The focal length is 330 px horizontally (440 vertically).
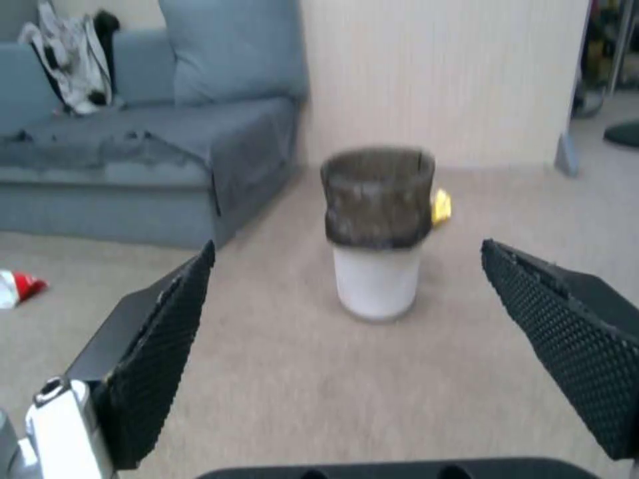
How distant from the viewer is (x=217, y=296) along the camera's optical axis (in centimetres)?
90.2

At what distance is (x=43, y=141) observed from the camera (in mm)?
1123

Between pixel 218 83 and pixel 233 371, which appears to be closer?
pixel 233 371

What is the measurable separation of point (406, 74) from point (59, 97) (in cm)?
177.0

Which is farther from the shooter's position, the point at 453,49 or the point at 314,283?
the point at 453,49

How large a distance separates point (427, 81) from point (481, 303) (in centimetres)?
95.8

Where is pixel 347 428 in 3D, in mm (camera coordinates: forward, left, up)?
(559, -49, -235)

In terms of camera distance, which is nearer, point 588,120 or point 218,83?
point 218,83

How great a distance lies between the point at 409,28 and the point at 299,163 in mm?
718

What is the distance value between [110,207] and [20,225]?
523mm

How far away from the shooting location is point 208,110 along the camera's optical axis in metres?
1.352

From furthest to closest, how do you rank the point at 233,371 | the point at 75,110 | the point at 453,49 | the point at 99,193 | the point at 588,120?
the point at 588,120, the point at 75,110, the point at 453,49, the point at 99,193, the point at 233,371

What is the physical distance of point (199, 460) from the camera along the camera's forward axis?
20.96 inches

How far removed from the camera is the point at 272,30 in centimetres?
143.9

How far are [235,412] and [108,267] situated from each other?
0.678 meters

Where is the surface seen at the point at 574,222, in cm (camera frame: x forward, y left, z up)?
(103.9, -81.9, 5.2)

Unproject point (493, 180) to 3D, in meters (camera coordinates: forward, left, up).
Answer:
(1.376, -0.737, 0.201)

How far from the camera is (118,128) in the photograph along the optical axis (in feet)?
3.800

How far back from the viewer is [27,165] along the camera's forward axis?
3.832ft

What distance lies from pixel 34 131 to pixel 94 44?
0.537 m

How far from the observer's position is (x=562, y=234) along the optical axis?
98.8 cm

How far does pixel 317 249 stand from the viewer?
1.065 meters

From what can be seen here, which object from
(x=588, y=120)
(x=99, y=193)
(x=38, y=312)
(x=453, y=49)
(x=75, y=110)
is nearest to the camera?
(x=38, y=312)
